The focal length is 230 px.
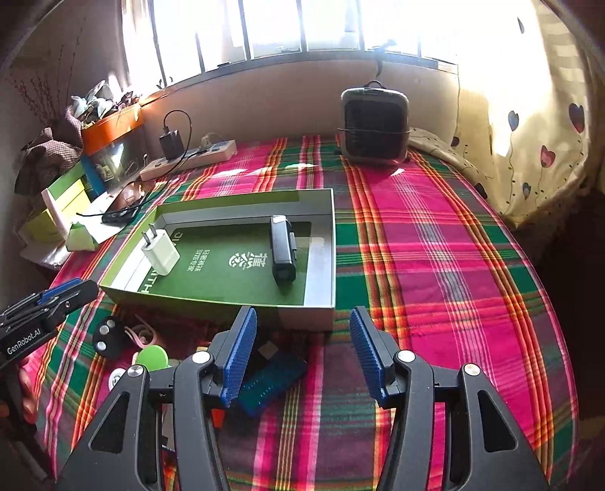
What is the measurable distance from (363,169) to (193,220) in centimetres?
27.3

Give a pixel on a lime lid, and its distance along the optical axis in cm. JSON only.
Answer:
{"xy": [151, 358], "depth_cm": 13.0}

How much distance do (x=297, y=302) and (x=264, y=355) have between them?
0.06 m

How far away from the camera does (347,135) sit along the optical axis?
342 mm

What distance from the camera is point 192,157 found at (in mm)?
446

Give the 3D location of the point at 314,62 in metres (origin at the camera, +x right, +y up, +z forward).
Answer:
(0.033, 0.447, 0.409)

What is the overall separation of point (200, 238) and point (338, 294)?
0.582 feet

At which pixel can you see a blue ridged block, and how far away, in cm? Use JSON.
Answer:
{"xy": [270, 383], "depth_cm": 13.3}

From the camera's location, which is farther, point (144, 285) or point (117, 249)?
point (117, 249)

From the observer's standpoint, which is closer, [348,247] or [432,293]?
[432,293]

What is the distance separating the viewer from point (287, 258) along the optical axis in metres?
0.19

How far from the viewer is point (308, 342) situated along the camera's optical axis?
165mm

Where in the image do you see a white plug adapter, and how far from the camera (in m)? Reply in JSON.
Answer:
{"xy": [161, 252], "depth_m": 0.214}

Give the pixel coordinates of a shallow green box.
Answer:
[212, 300]

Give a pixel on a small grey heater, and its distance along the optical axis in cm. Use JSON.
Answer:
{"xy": [374, 126], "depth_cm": 31.7}

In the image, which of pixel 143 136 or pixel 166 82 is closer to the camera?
pixel 166 82

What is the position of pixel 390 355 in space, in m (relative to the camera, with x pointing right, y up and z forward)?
(0.034, -0.039, 0.077)

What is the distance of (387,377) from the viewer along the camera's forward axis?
0.225ft

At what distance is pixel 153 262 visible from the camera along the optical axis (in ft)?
0.70

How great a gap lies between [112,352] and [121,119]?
63.7 cm

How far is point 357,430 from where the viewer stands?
0.11m

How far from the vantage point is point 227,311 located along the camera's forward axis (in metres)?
0.16
